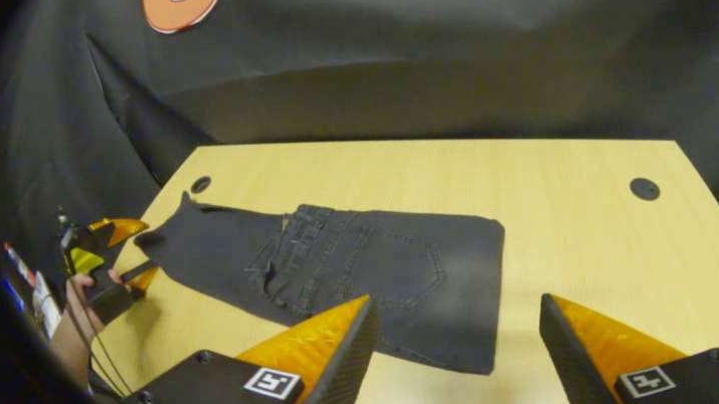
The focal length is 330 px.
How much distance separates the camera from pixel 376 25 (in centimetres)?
42.3

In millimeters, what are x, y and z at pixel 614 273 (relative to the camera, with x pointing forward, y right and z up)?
(293, 297, -112)

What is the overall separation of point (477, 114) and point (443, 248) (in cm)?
28.5

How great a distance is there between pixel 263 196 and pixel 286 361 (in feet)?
1.611

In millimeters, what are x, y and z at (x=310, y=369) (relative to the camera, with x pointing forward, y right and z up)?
(97, -22, -64)

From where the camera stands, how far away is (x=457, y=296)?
1.082 ft

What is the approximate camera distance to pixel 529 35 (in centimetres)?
35.8

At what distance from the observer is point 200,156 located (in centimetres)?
73.7

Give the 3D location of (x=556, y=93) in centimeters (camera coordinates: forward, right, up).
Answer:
(42.3, 31.0, 20.0)

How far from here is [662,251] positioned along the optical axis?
0.282 meters

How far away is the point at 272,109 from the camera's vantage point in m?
0.611

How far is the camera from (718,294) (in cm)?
20.0

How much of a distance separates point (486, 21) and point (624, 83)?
10.52 inches

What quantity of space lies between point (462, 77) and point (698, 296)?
510 mm

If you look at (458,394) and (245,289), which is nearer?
(458,394)

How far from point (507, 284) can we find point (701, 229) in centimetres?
32.7

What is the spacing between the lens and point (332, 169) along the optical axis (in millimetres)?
580

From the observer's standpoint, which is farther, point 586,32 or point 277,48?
point 277,48

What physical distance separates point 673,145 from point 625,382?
64.8cm

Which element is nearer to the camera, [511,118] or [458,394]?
[458,394]

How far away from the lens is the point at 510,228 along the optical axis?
391mm
